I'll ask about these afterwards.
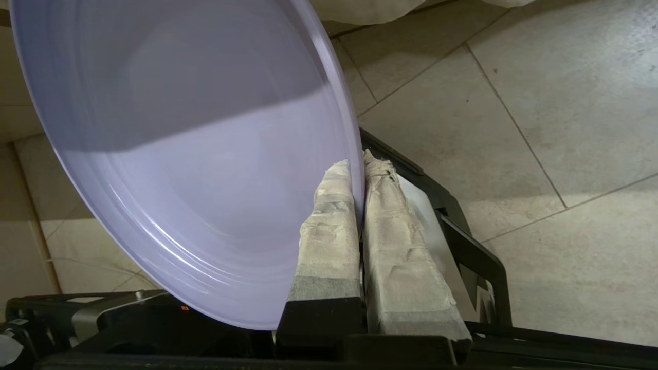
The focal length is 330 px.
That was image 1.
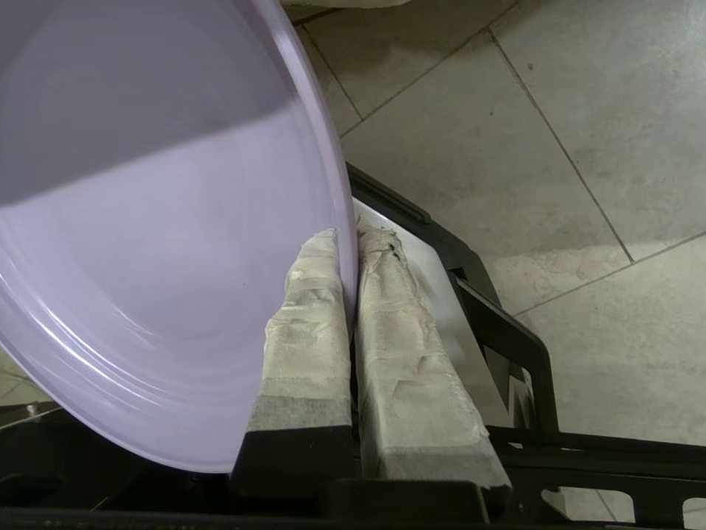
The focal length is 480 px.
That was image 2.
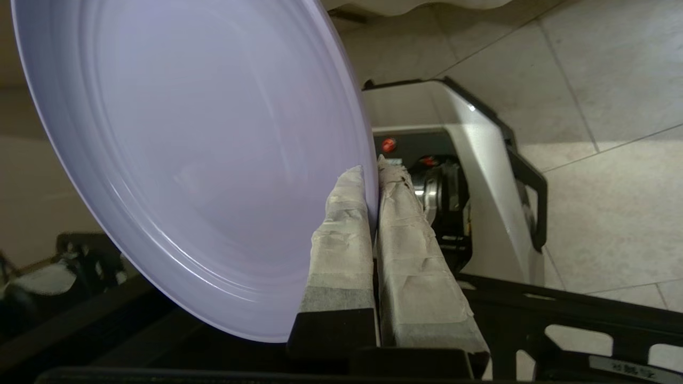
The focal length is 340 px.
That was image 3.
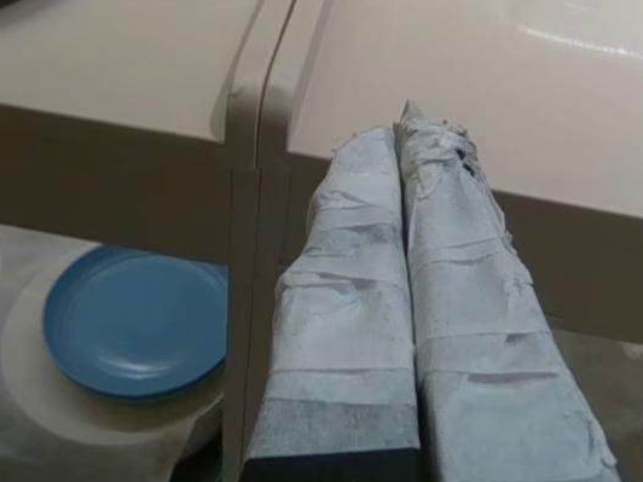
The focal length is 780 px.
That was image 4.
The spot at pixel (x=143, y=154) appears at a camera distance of 0.37 metres.
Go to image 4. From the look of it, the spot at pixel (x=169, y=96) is 0.37 metres from the camera.
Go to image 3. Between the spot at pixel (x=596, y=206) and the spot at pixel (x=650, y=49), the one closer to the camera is the spot at pixel (x=650, y=49).
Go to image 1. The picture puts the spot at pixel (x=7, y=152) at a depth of 1.22 metres.
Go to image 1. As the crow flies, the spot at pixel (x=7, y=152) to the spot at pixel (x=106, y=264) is 0.57 metres.
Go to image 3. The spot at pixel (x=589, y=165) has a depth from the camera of 0.79 metres.
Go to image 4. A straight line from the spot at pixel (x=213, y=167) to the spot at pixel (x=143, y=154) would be 0.03 metres long.
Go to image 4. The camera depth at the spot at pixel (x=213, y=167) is 0.36 metres.
